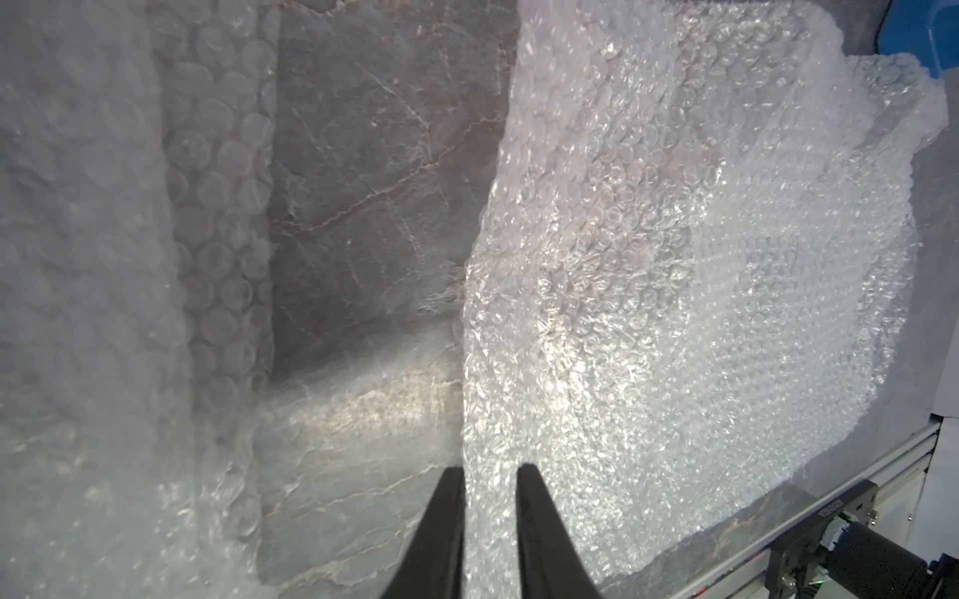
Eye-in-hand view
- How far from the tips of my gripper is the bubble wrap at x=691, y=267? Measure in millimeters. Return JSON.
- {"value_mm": 168}
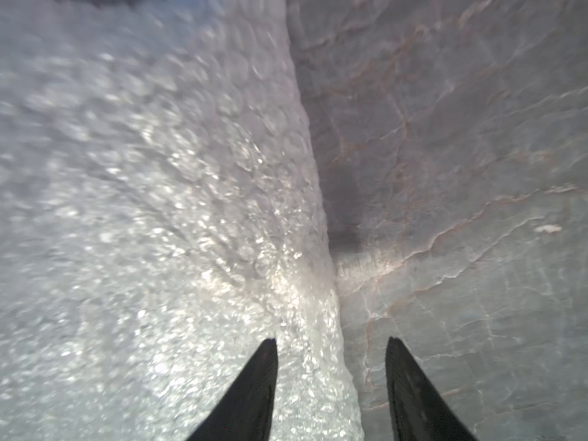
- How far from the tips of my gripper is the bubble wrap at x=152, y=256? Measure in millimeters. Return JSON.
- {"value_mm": 95}
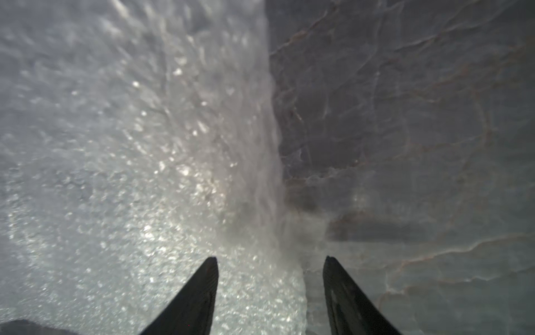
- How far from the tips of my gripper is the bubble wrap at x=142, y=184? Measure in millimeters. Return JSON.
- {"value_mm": 94}
